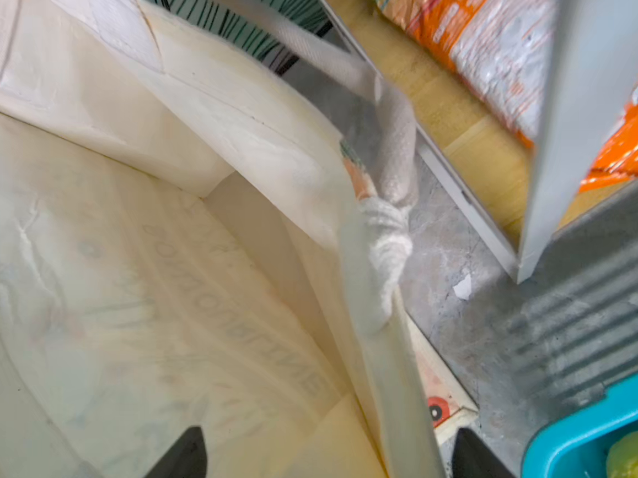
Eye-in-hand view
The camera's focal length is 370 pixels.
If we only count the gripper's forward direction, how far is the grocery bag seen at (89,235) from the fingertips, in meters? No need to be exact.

0.16

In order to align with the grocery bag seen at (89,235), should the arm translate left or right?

left

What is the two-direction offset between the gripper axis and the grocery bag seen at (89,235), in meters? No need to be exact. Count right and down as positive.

(-0.15, 0.02)

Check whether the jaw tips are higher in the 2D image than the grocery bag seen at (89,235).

no

